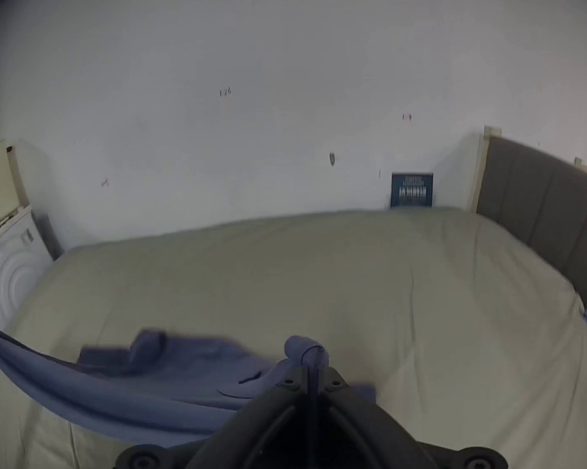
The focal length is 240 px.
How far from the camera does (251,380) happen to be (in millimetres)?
295

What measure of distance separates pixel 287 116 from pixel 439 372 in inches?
31.73

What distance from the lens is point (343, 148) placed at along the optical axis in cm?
79.1

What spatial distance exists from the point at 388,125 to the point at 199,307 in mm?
802

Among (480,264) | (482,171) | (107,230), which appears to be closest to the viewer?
(480,264)

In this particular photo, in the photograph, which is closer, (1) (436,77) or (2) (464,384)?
(2) (464,384)

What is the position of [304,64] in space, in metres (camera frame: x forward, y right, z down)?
(0.658, 0.021, -0.561)

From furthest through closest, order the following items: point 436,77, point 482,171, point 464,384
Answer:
1. point 482,171
2. point 436,77
3. point 464,384

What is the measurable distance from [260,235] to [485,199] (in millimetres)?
819

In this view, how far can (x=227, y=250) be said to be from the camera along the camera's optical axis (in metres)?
0.671

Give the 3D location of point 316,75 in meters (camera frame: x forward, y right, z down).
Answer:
(0.675, 0.060, -0.528)

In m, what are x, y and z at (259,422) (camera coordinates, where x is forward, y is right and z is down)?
(0.058, -0.012, 0.057)

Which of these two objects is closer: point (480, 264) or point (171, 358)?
point (171, 358)

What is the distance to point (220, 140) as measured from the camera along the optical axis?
78.5 cm

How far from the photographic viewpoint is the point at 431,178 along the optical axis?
0.813 m

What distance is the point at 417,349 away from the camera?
0.309m

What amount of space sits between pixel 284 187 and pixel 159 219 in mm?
556

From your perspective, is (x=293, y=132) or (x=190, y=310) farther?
(x=293, y=132)

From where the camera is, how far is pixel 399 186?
0.840 metres

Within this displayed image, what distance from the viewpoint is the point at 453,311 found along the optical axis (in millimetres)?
357

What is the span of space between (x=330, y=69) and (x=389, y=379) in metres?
0.846

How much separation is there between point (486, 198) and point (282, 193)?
0.768m

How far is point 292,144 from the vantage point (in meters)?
0.792
